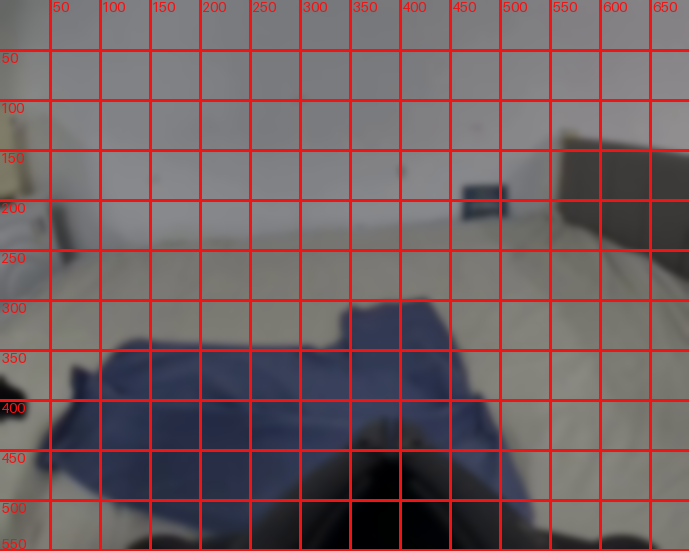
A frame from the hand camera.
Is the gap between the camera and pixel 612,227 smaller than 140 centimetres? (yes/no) yes
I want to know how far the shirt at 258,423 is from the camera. 37.1 centimetres
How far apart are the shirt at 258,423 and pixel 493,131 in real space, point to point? 115.1 centimetres
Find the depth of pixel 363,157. 112.9 centimetres
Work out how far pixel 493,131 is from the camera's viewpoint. 104.5 centimetres
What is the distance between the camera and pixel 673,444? 22.5 centimetres
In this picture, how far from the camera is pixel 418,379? 41.9 centimetres
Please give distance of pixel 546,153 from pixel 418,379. 108.5 centimetres
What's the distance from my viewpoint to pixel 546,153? 104.8 centimetres
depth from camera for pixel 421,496 6.7 centimetres
